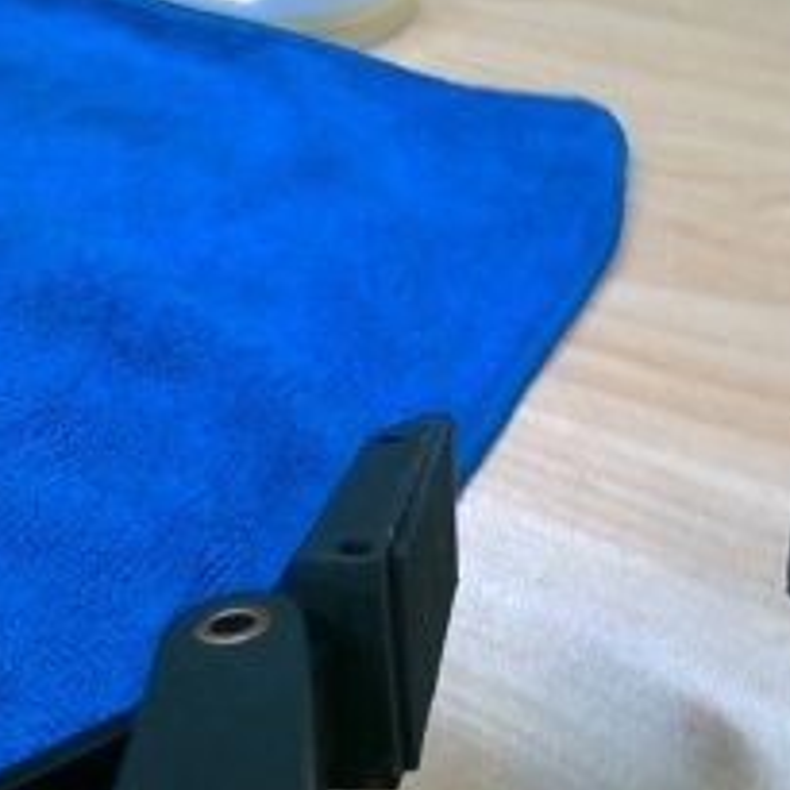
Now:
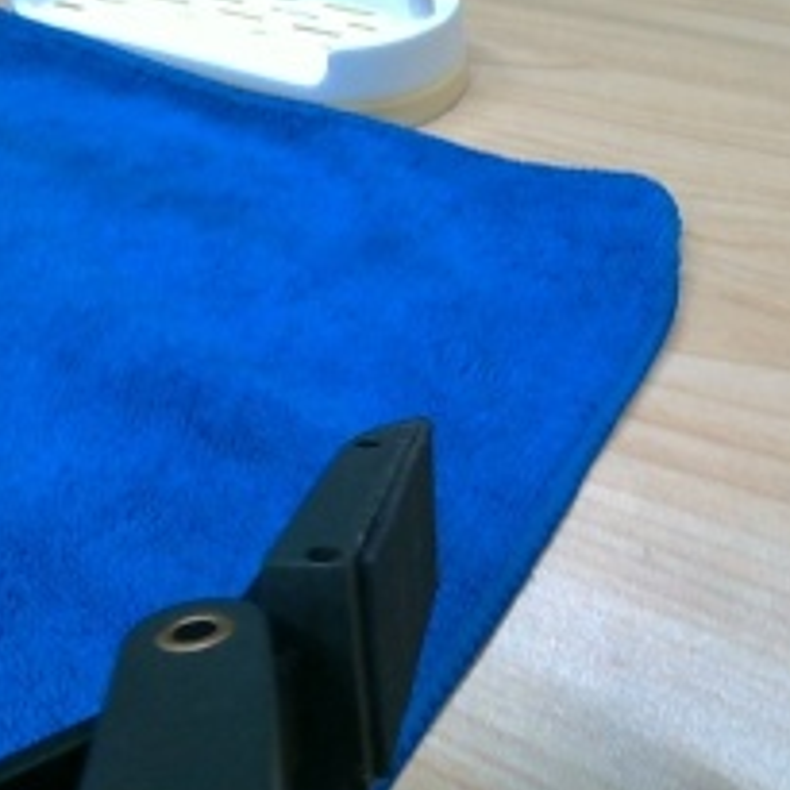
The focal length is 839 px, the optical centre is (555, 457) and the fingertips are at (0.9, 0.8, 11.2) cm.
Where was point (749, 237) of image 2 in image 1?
[698, 166]
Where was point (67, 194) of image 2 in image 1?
out of view
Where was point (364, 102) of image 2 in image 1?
[303, 21]
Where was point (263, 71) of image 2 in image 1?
out of view
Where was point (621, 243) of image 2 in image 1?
[565, 168]
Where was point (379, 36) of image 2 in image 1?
out of view
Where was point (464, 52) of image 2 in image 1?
out of view
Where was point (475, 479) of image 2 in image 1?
[406, 399]
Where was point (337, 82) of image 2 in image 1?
[275, 1]
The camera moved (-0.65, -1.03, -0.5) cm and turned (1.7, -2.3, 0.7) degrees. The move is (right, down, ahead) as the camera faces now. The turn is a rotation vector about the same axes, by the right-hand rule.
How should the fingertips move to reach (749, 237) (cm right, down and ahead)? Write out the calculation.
Match in image 1: (698, 166)
Lens distortion: small
Corrected for the turn = (698, 166) rotated by (-1.7, 2.3, -0.7) degrees = (728, 190)
Parallax in y = 190 - 237 = -47 px
Pixels from centre = 190 - 457 = -267 px
Depth = (focal length * move down - pixels from centre * move ahead) / parallax = (839 * (-1.03) - (-267) * (-0.5)) / (-47) = (-864.17 - 133.5) / (-47) = -997.67 / (-47) = 21.2 cm
Right of the camera = (x - centre x) * depth / focal length = (749 - 555) * 21.2 / 839 = 4.9 cm
Down from the camera = (y - centre y) * depth / focal length = (237 - 457) * 21.2 / 839 = -5.6 cm
From the fingertips = (right, down, depth) - fingertips = (4.9, -5.6, 21.2) - (0.9, 0.8, 11.2) = (4.0, -6.4, 10.0) cm
Between the fingers? no
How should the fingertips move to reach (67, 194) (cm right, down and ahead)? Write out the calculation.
Match in image 1: out of view, so can't triangulate
Estimated depth: about 23.1 cm
Right of the camera: about -13.6 cm
Down from the camera: about -7.3 cm
From the fingertips = (right, down, depth) - fingertips = (-13.6, -7.3, 23.1) - (0.9, 0.8, 11.2) = (-14.5, -8.1, 11.9) cm
Between the fingers? no
